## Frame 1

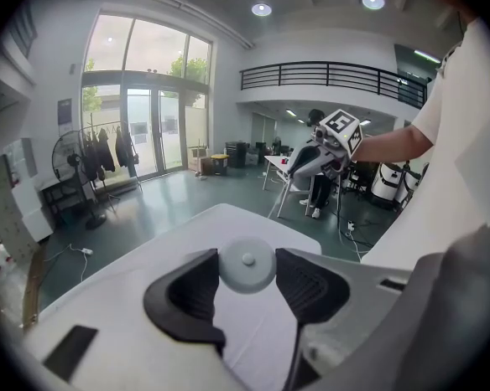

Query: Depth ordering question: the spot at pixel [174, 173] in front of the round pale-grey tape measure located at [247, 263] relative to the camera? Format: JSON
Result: {"result": false}
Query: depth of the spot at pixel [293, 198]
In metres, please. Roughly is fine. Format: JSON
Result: {"result_m": 2.6}
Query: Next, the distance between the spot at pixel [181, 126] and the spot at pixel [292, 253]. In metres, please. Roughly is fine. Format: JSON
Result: {"result_m": 4.4}
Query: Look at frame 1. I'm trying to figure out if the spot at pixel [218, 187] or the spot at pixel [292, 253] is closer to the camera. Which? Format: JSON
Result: {"result": "spot at pixel [292, 253]"}
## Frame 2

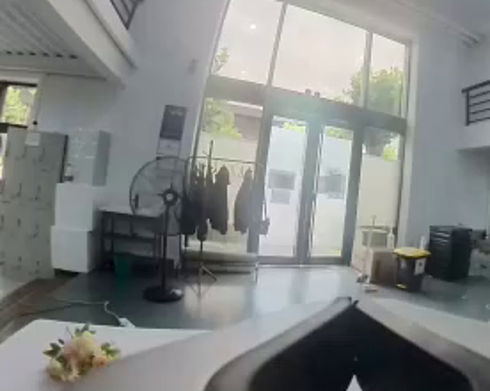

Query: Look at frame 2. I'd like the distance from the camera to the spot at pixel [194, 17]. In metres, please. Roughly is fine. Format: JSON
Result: {"result_m": 3.9}
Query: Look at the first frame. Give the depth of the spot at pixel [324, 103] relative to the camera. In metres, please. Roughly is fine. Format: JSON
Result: {"result_m": 3.0}
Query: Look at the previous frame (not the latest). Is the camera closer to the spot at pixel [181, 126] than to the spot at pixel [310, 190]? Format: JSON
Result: {"result": false}
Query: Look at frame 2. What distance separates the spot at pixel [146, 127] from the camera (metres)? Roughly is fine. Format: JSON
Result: {"result_m": 3.9}
